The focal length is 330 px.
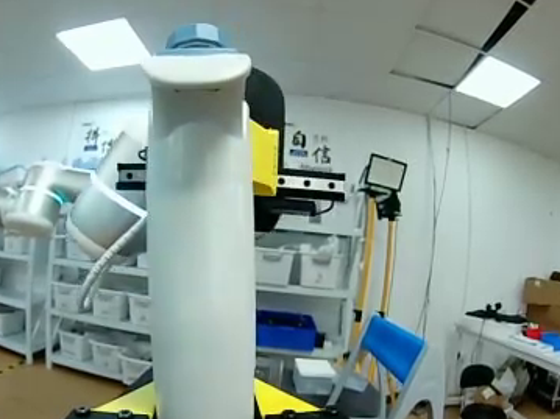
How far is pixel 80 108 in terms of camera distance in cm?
291.6

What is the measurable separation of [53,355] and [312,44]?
3181mm

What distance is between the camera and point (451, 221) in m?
2.827

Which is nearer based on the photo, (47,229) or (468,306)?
(47,229)

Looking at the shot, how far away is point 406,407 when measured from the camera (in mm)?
363

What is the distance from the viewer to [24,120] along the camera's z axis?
2887 mm

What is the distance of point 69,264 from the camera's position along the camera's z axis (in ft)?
7.035

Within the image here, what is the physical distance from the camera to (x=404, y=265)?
273.2 centimetres

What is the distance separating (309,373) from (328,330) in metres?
1.900

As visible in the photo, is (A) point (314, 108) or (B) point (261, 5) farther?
(A) point (314, 108)

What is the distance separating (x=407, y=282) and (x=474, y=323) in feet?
2.373

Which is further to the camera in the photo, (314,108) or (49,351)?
(314,108)

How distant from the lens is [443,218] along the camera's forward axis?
2.830m

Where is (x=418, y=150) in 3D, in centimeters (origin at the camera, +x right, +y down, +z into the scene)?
(133.3, -59.0, 291.6)

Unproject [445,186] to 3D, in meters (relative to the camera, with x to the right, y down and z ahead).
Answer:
(1.598, -0.273, 2.883)

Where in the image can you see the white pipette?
(198, 287)

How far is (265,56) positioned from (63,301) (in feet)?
8.184

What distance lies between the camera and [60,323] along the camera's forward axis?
2268mm
